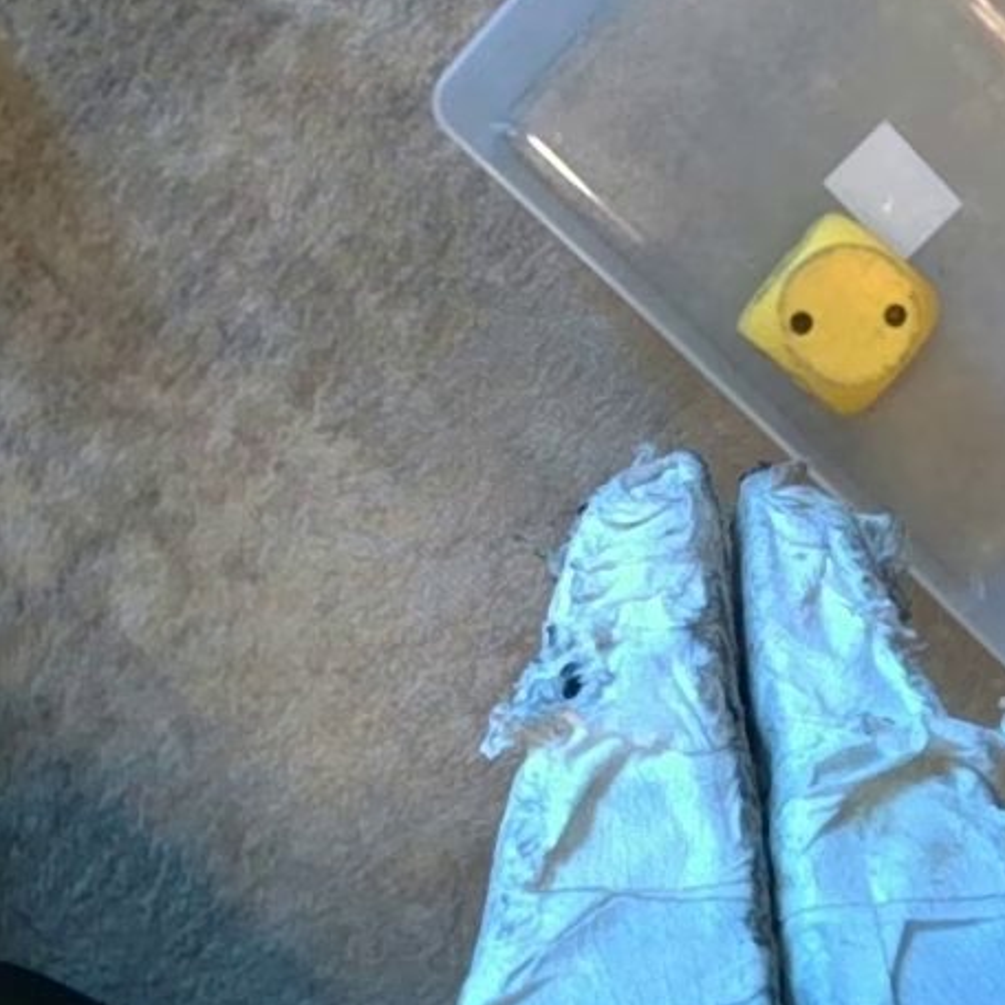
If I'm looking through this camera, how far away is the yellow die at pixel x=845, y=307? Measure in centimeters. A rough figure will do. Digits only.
45
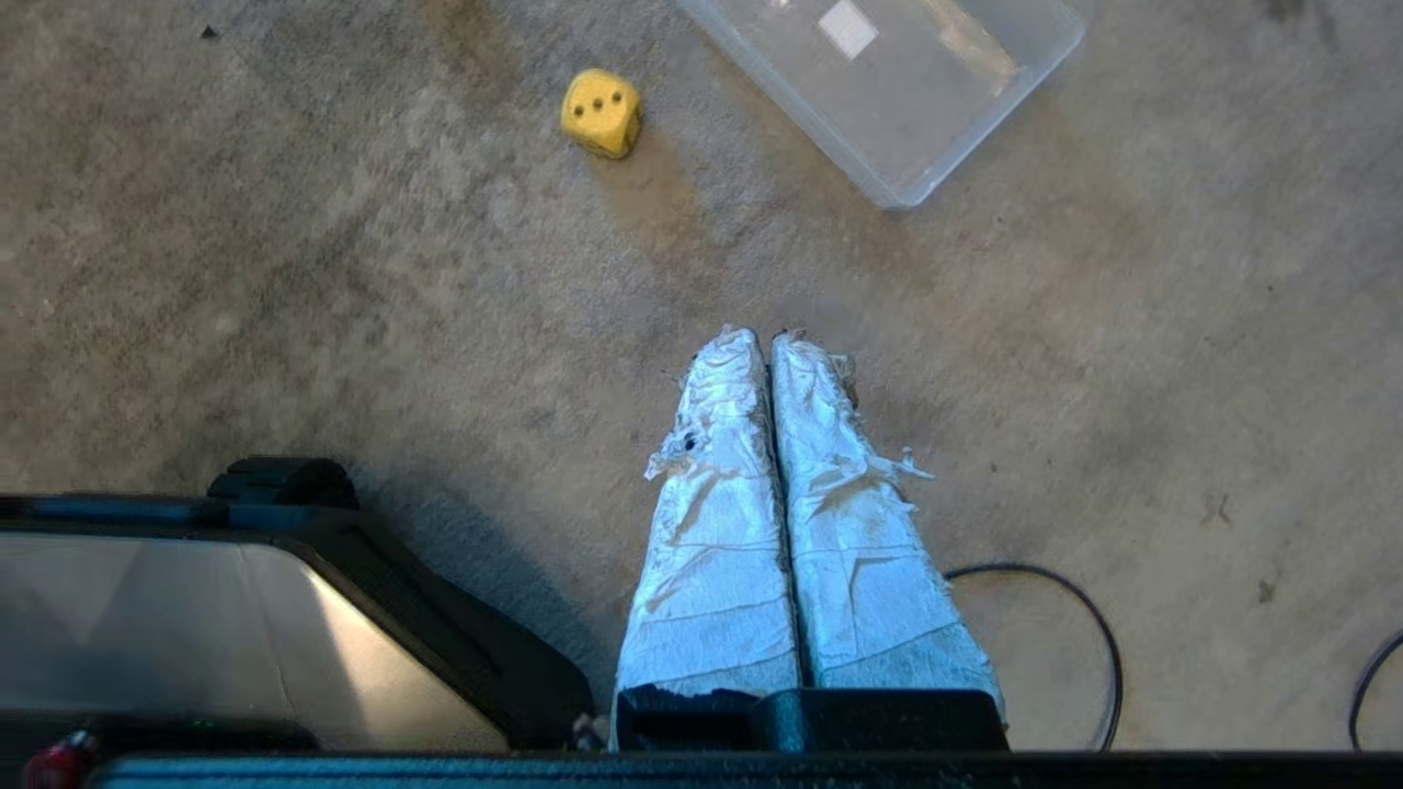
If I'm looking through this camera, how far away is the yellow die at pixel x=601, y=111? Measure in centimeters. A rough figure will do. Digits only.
52
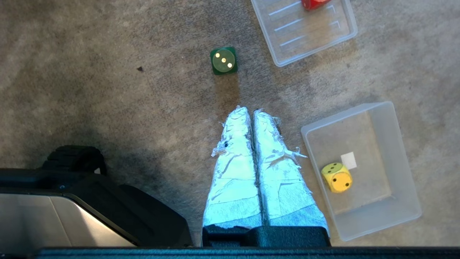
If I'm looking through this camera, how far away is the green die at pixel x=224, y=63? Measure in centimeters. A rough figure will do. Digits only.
45
